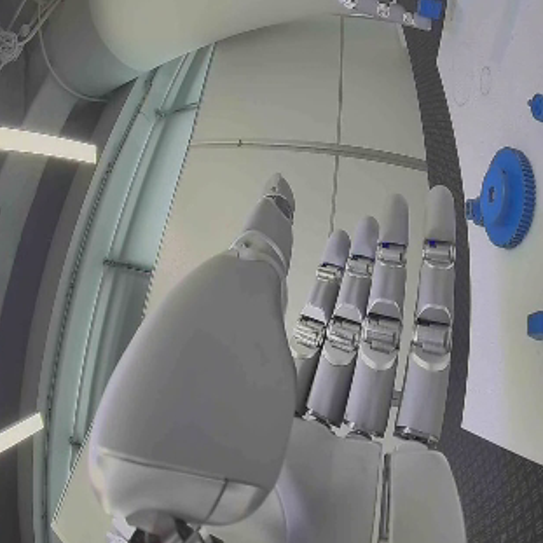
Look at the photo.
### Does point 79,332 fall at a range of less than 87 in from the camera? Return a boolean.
True

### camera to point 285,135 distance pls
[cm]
Looks like 105.1 cm.

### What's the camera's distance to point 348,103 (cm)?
I'd estimate 99.4 cm.

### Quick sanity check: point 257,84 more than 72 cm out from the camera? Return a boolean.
True

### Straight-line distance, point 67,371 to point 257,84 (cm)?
My estimate is 203.7 cm.

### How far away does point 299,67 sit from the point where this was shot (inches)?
Somewhere near 43.2 in.

